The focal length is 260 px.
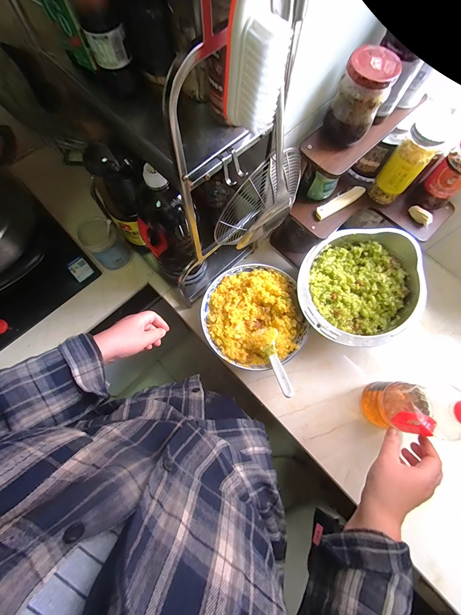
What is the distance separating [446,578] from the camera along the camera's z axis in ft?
1.611

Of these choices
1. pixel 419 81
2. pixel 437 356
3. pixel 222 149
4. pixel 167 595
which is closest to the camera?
pixel 167 595

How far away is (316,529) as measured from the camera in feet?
1.210

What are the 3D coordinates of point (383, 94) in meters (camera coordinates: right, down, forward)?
(0.204, -0.284, 0.342)

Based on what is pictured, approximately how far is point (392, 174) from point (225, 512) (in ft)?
1.900

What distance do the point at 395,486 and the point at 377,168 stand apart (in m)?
0.557

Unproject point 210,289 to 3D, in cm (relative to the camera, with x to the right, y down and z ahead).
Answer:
(-4.3, -3.8, 55.3)

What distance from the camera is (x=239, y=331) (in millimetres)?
540

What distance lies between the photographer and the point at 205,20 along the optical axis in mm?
191

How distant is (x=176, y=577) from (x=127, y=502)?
0.057 metres

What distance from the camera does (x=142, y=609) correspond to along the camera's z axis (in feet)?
0.509

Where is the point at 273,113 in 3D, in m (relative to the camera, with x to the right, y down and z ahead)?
(0.039, -0.179, 0.236)

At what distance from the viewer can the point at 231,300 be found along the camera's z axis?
54.5cm

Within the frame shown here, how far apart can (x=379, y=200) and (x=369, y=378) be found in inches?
14.99

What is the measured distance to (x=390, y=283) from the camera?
0.545 m

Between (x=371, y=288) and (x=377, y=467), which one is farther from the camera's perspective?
(x=371, y=288)

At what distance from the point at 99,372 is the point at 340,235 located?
0.510 m

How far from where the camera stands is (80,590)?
159 mm

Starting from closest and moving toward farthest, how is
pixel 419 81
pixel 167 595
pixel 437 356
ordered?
1. pixel 167 595
2. pixel 419 81
3. pixel 437 356

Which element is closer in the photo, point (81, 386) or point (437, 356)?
point (81, 386)

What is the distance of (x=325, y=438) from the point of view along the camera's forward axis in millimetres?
527

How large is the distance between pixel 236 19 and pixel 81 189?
2.516 ft

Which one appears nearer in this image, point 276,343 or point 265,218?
point 265,218
